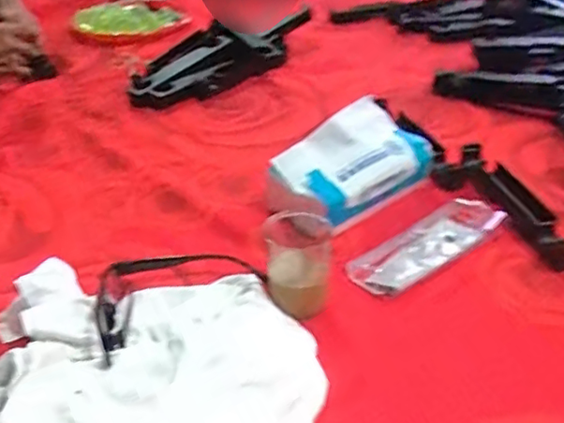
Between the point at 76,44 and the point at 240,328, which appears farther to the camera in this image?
the point at 76,44

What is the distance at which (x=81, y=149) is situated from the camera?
78.7cm

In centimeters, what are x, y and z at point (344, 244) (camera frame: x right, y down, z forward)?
(6.0, 3.2, 58.5)

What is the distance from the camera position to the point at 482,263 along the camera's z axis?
1.795 ft

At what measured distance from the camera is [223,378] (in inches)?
16.52

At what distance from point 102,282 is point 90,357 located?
0.093 m

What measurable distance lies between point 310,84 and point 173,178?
292 millimetres

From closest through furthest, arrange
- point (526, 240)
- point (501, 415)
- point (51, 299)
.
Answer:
point (501, 415) < point (51, 299) < point (526, 240)

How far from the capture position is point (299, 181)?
23.16 inches

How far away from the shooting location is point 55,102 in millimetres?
864

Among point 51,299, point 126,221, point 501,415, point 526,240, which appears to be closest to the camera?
point 501,415

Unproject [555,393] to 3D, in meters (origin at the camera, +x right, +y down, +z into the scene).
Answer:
(0.192, 0.129, 0.431)

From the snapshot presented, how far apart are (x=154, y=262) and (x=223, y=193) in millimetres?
155

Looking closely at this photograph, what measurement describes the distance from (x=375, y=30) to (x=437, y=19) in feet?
0.377

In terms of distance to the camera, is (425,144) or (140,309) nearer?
(140,309)

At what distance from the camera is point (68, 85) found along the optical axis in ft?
2.985

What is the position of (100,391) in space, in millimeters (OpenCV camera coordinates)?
(-127, 126, 419)

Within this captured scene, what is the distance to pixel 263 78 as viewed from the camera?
0.898 meters

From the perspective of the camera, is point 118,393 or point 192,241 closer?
point 118,393

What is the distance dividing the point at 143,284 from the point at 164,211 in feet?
0.435

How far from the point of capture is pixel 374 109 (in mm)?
631

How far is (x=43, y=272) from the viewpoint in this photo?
48.0cm

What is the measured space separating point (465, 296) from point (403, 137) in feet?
0.626
